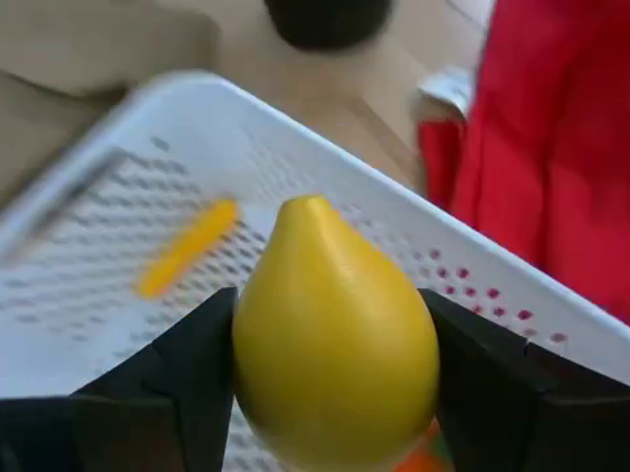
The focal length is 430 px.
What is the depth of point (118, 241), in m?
0.19
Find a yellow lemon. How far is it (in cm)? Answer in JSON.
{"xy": [331, 333], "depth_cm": 7.9}
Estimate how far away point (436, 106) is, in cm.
24.8
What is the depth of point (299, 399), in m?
0.08
